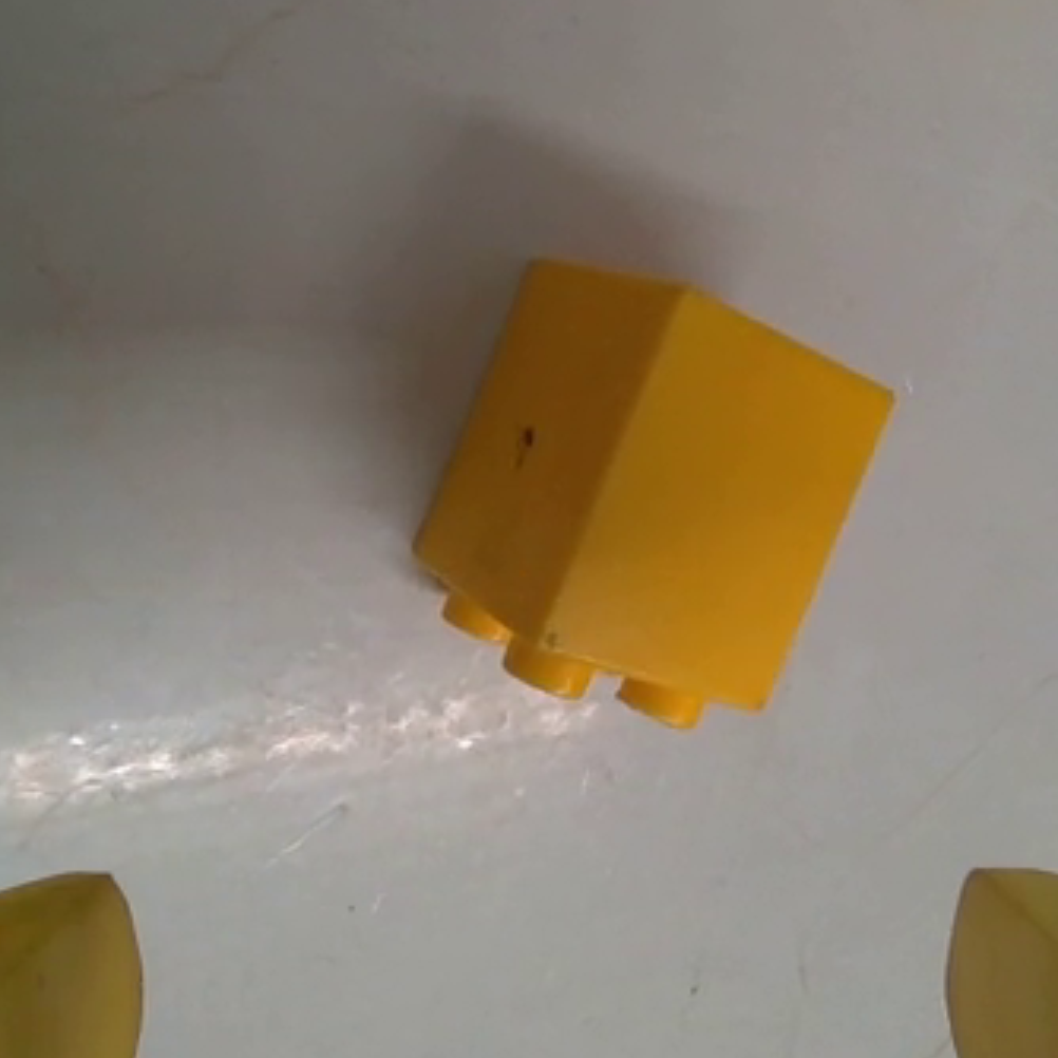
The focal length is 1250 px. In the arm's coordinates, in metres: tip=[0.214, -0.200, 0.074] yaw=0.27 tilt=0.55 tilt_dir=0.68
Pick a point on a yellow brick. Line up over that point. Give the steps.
Yellow brick: at (654, 492)
Spot straight below the gripper: (289, 673)
Error right in the image ≈ 0.029 m
Error up in the image ≈ 0.024 m
Image right, in the arm's axes = (cos(yaw), sin(yaw)) = (cos(0.27), sin(0.27)) = (0.964, 0.267)
Image up, in the arm's axes = (-sin(yaw), cos(yaw)) = (-0.267, 0.964)
Move = error right × image right + error up × image up = 0.029 × (0.964, 0.267) + 0.024 × (-0.267, 0.964) = (0.022, 0.031) m
Target = tip + move = (0.214, -0.200) + (0.022, 0.031) = (0.236, -0.169) m
Length of the move = √(0.022² + 0.031²) = 0.038 m
Lined up before the move (within 0.02 m)? 0.038 ≥ 0.02, so no
